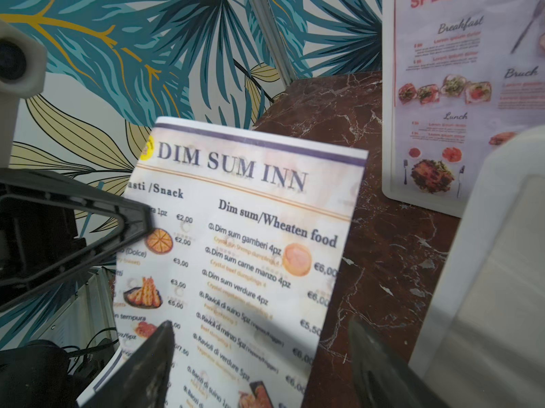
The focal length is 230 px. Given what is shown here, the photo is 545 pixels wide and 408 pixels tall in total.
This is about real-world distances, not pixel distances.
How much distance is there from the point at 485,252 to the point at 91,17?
0.63 meters

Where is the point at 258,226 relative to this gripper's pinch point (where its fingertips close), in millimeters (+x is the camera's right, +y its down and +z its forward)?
(-3, -39, 21)

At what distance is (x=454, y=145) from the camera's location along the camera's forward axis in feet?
0.77

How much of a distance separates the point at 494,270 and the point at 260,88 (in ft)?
2.35

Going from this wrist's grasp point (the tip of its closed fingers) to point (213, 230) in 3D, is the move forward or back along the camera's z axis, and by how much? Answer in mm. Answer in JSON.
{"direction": "forward", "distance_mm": 29}

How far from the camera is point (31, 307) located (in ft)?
1.59

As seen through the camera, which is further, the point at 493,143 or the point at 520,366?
the point at 493,143

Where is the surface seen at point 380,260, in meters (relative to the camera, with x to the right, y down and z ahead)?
(0.127, 0.063, 0.280)

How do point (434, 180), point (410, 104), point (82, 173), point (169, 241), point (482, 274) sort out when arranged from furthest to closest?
point (82, 173), point (434, 180), point (410, 104), point (169, 241), point (482, 274)

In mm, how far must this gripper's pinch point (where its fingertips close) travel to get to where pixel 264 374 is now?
43

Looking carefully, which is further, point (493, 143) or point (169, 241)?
point (493, 143)

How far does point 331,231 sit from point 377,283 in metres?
0.20

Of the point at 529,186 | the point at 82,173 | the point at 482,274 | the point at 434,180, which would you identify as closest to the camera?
the point at 529,186

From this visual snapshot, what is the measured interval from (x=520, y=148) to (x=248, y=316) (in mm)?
123

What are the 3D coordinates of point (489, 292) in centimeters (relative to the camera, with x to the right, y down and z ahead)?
(8.8, 3.3, 9.9)

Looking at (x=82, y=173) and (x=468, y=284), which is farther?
(x=82, y=173)

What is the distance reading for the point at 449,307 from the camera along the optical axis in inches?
4.70

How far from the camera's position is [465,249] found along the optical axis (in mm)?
98

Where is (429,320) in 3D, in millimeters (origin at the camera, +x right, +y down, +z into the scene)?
(89, 62, 137)

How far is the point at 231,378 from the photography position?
0.426 feet

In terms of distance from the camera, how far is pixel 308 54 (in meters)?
0.65

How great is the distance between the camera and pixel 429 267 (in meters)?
0.26

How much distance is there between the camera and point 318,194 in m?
0.11

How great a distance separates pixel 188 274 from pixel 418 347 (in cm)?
15.6

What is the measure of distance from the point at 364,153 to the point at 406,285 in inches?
8.30

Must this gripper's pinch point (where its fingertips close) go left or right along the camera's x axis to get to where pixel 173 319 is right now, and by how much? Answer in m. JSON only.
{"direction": "left", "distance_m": 0.057}

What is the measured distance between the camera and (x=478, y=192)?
0.278ft
